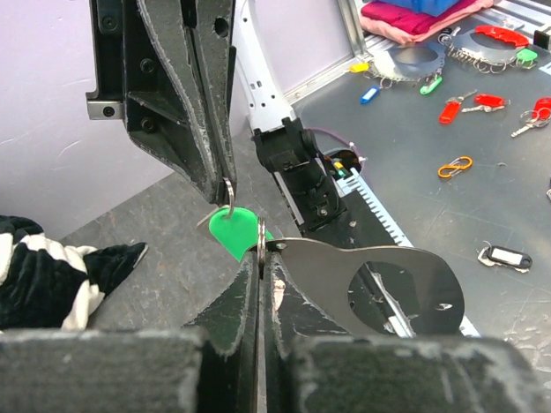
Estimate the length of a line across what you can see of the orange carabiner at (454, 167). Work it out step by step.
Actual size ~ 5.5 cm
Opposite edges: (438, 176), (471, 158)
Size in the image = sqrt((471 - 438)**2 + (176 - 158)**2) = 38 px
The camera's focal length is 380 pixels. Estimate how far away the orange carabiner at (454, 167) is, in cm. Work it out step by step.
Depth = focal length * actual size / size in the image = 380 * 5.5 / 38 = 55.0 cm
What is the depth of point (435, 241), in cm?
51.4
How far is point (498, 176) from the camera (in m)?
0.53
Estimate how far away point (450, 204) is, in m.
0.54
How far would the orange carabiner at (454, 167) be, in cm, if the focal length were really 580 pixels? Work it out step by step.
Depth = focal length * actual size / size in the image = 580 * 5.5 / 38 = 83.9 cm
